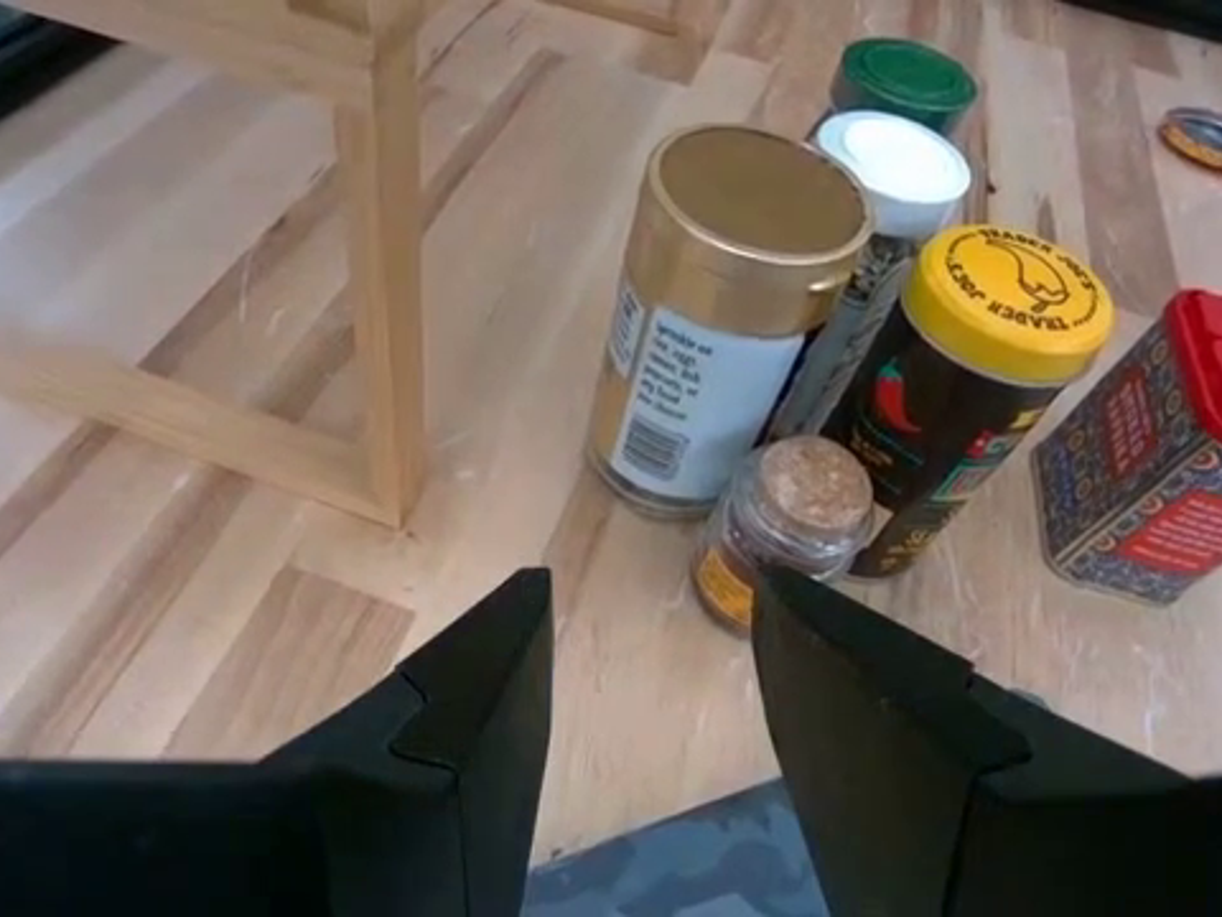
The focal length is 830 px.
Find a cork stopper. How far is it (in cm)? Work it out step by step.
Location: (813, 475)
Edges: (759, 483), (869, 483)
Span in pixels = 869 - 759 = 110 px
True span ≈ 3.1 cm
Distance from the camera = focal length · true span / span in pixels = 830 · 3.1 / 110 = 23.4 cm
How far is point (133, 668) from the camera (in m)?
0.238
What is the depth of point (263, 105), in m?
0.432
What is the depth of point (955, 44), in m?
0.545
